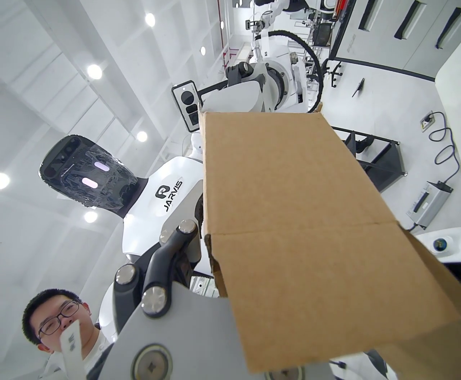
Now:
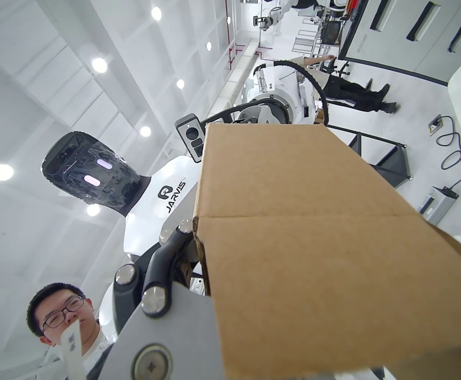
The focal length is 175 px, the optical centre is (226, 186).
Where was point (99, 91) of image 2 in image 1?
[95, 97]
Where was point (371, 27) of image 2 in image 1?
[360, 27]
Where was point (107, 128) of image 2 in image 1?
[104, 134]
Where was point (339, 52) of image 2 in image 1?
[330, 53]
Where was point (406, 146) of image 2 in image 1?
[399, 143]
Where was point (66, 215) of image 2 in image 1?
[63, 223]
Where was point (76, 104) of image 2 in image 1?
[71, 111]
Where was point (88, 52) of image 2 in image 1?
[83, 59]
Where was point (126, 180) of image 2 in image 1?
[124, 182]
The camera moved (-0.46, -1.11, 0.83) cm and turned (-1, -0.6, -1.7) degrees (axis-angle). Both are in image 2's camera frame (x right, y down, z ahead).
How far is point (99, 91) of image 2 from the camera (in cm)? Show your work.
Same point in image 1: (95, 97)
Lens distortion: too large to triangulate
Estimated depth ≈ 349.9 cm
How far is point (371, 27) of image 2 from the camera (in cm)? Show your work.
Same point in image 1: (360, 27)
Lens distortion: too large to triangulate
Estimated depth ≈ 54.7 cm
